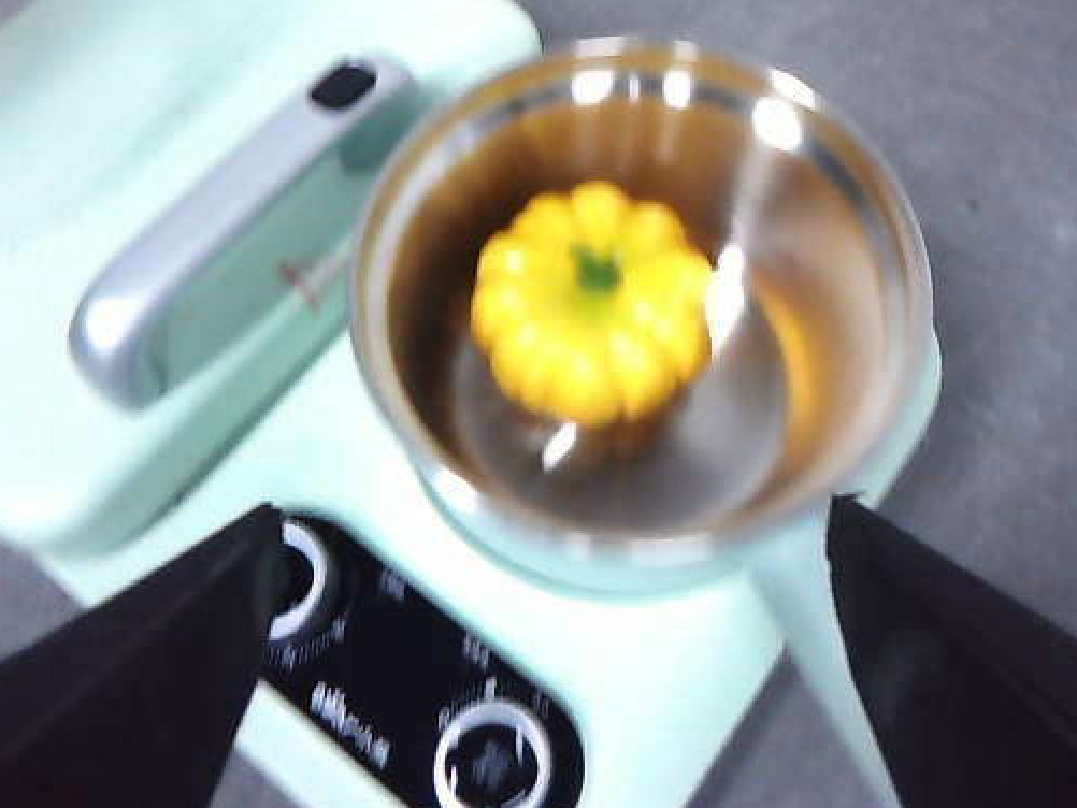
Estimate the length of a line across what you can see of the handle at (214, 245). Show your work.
Physical span ≈ 13.3 cm
Endpoints: (88, 379), (390, 61)
Span in the image = sqrt((390 - 88)^2 + (379 - 61)^2) = 439 px
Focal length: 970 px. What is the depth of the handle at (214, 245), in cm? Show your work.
Distance = focal length * physical span / span in the image = 970 * 13.3 / 439 = 29.4 cm
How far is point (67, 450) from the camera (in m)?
0.30
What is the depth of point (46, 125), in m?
0.35
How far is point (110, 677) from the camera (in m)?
0.08
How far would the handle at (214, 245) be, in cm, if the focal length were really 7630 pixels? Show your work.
Distance = focal length * physical span / span in the image = 7630 * 13.3 / 439 = 231.2 cm
